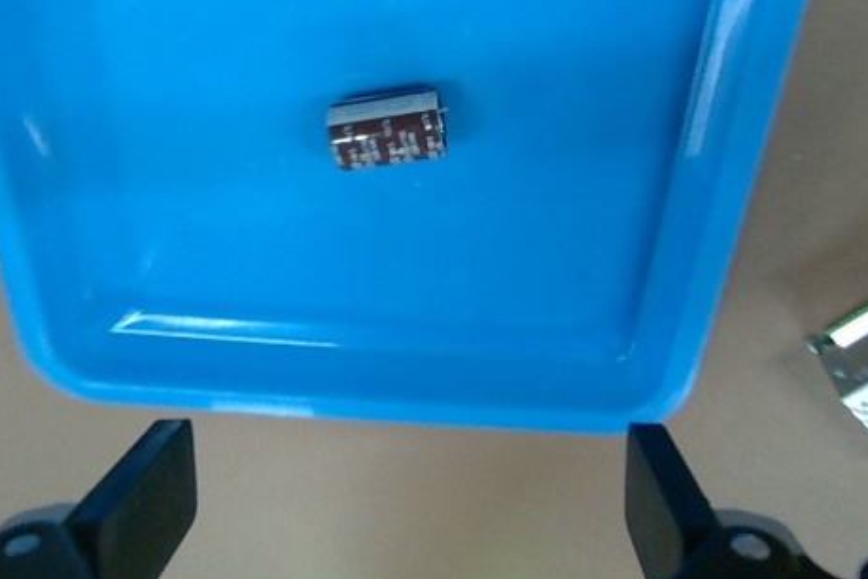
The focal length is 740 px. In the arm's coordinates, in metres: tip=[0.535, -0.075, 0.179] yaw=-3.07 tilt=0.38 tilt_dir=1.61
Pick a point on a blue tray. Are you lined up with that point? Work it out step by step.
Blue tray: at (154, 21)
Where the gripper would land: (434, 160)
Gap right in the picture ≈ -0.118 m
Gap up in the picture ≈ 0.055 m
Picture right, in the arm's axes = (cos(yaw), sin(yaw)) = (cos(-3.07), sin(-3.07)) = (-0.997, -0.072)
Picture up, in the arm's axes = (-sin(yaw), cos(yaw)) = (0.072, -0.997)
Move = gap right × picture right + gap up × picture up = -0.118 × (-0.997, -0.072) + 0.055 × (0.072, -0.997) = (0.122, -0.046) m
Goal = tip + move = (0.535, -0.075) + (0.122, -0.046) = (0.657, -0.121) m
Length of the move = √(0.122² + (-0.046)²) = 0.130 m
Lined up (within 0.02 m)? 0.130 ≥ 0.02, so no
